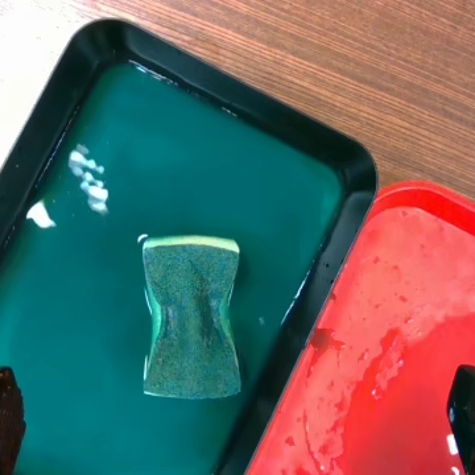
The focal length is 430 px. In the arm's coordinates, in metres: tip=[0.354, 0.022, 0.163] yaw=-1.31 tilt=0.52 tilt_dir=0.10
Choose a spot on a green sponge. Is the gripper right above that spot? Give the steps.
Green sponge: pixel (193, 317)
Spot straight below the gripper: (212, 314)
Gap right in the picture: about -0.011 m
Gap up in the picture: about -0.001 m
Picture right, in the arm's axes = (cos(yaw), sin(yaw)) = (cos(-1.31), sin(-1.31)) = (0.258, -0.966)
Picture up, in the arm's axes = (-sin(yaw), cos(yaw)) = (0.966, 0.258)
Move = gap right * picture right + gap up * picture up = -0.011 * (0.258, -0.966) + (-0.001) * (0.966, 0.258) = (-0.004, 0.010) m
New position = tip + move = (0.354, 0.022) + (-0.004, 0.010) = (0.350, 0.032) m
Length of the move = sqrt((-0.004)^2 + 0.010^2) = 0.011 m
Lined up (within 0.02 m)? 0.011 < 0.02, so yes
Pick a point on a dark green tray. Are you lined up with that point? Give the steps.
Dark green tray: pixel (104, 264)
Spot straight below the gripper: (212, 314)
Gap right in the picture: about -0.065 m
Gap up in the picture: about 0.027 m
Picture right, in the arm's axes = (cos(yaw), sin(yaw)) = (cos(-1.31), sin(-1.31)) = (0.258, -0.966)
Picture up, in the arm's axes = (-sin(yaw), cos(yaw)) = (0.966, 0.258)
Move = gap right * picture right + gap up * picture up = -0.065 * (0.258, -0.966) + 0.027 * (0.966, 0.258) = (0.009, 0.070) m
New position = tip + move = (0.354, 0.022) + (0.009, 0.070) = (0.363, 0.092) m
Length of the move = sqrt(0.009^2 + 0.070^2) = 0.071 m
Lined up (within 0.02 m)? 0.071 >= 0.02, so no
